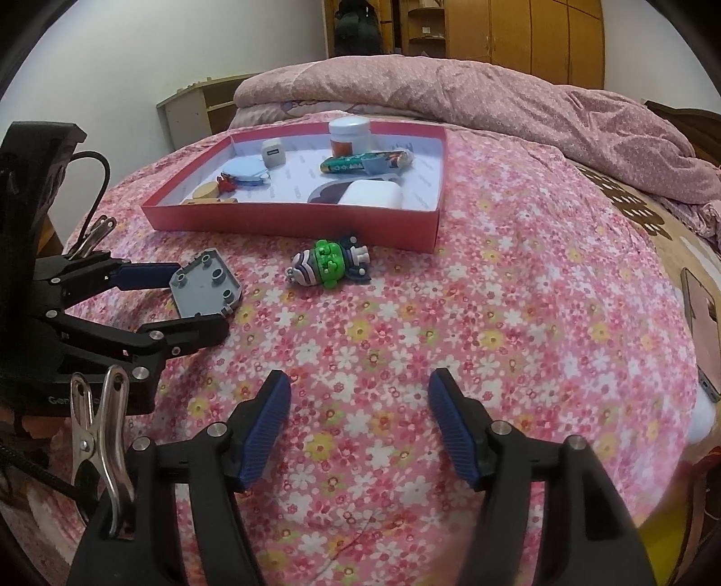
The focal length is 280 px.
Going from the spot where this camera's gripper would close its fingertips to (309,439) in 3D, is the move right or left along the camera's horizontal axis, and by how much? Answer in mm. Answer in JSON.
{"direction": "left", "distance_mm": 24}

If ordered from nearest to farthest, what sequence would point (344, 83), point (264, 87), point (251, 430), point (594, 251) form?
1. point (251, 430)
2. point (594, 251)
3. point (344, 83)
4. point (264, 87)

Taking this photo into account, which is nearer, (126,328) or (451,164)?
(126,328)

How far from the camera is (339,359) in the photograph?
133 mm

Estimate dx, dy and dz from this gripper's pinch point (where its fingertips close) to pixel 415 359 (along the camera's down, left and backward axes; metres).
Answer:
(-0.009, -0.025, 0.000)

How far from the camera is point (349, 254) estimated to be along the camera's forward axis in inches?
6.21

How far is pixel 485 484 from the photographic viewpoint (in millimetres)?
58

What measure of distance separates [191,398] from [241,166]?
0.23 m

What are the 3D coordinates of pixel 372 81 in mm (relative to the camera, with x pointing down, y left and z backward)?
(-598, -30, -572)

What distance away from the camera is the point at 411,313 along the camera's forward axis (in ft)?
0.48

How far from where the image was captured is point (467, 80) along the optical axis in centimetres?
51.3

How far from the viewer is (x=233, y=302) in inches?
6.05

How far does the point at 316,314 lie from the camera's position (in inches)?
5.89

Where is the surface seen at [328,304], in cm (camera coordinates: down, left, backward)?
(0.0, 1.8, -15.3)

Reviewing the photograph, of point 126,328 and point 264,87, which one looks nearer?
point 126,328

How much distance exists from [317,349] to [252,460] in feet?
0.24

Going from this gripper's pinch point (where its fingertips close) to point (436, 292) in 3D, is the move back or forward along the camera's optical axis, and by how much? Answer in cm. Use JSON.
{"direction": "forward", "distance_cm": 2.3}

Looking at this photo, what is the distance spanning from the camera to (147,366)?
0.285 ft

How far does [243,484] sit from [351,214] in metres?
0.14

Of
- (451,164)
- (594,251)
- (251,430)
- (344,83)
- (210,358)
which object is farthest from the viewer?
(344,83)

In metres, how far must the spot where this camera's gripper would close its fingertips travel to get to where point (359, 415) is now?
0.02

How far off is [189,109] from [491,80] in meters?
1.45

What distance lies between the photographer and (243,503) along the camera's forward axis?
9.2cm

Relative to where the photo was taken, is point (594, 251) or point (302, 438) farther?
point (594, 251)

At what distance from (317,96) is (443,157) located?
0.66m

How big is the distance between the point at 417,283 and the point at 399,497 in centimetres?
11.2

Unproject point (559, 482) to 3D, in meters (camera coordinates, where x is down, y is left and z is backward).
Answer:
(0.048, -0.053, -0.048)
